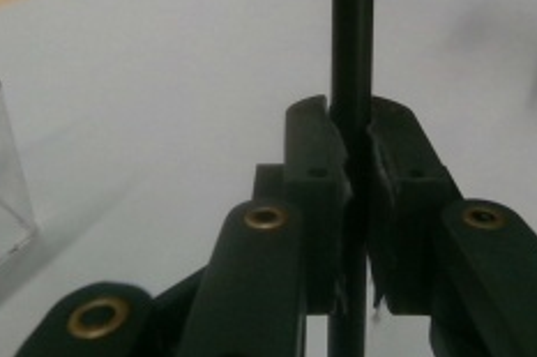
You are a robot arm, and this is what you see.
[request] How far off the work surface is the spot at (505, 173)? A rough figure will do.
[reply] about 0 mm
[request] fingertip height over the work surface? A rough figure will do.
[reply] about 136 mm
